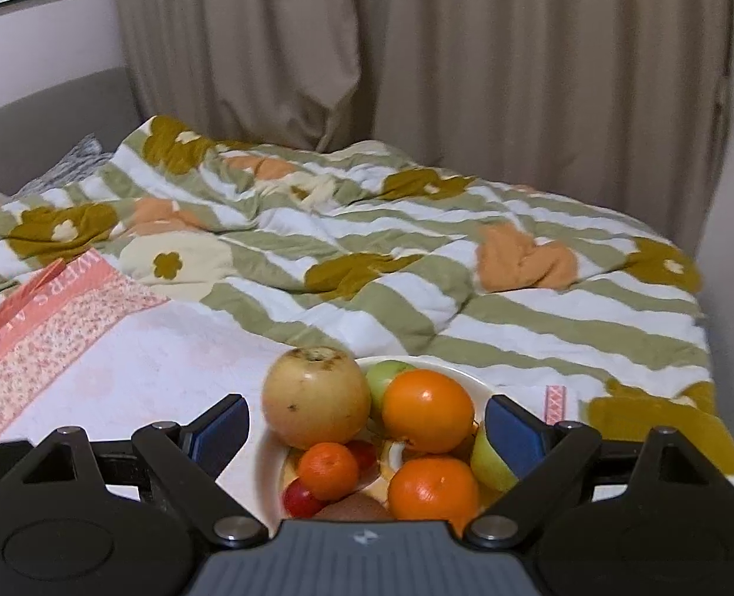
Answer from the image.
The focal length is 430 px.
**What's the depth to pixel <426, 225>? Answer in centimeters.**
97.8 cm or so.

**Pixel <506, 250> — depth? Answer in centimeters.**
I'd say 83.1 cm.

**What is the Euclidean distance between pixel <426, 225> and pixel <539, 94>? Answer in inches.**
Close to 22.4 in.

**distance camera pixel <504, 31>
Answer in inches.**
Depth: 41.7 in.

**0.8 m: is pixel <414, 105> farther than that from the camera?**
Yes.

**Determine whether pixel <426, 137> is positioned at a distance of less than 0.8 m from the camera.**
No.

